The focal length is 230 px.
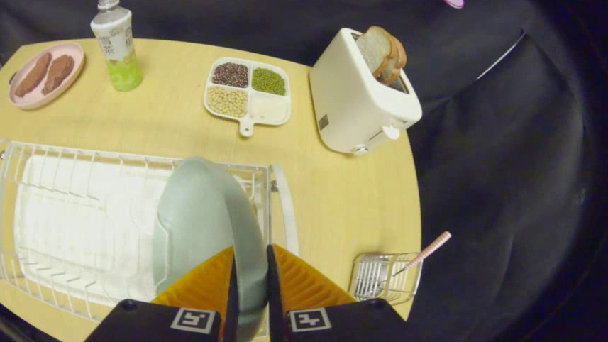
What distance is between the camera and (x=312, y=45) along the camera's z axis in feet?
1.741

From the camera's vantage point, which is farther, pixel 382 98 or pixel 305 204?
pixel 305 204

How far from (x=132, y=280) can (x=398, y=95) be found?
0.517 meters

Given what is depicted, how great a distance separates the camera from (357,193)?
18.13 inches

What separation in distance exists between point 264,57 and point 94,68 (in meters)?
0.436

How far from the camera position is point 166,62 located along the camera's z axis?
0.380 meters

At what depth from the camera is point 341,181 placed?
0.452 metres

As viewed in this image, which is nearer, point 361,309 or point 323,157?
point 361,309

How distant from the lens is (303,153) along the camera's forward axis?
43.6 cm

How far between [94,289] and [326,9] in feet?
2.536

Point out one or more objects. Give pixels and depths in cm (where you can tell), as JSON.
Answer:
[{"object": "bottle", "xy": [115, 43], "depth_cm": 19.4}, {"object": "plate", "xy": [203, 218]}, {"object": "square black-and-white coded marker", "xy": [192, 319], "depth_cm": 5.7}, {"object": "dish rack", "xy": [79, 224], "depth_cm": 19.6}, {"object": "wooden table", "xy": [164, 119], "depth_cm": 32.6}, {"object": "toaster", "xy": [360, 98], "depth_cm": 33.6}]

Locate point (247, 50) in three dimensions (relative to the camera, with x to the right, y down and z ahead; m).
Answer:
(-0.136, -0.375, 0.527)

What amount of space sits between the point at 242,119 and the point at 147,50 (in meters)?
0.333

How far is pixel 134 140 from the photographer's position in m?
0.286

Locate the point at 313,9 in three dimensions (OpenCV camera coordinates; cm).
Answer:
(5.0, -43.5, 41.3)

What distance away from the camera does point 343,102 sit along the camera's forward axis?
0.377m

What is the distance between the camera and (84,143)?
0.780 feet

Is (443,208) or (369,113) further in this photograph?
(443,208)
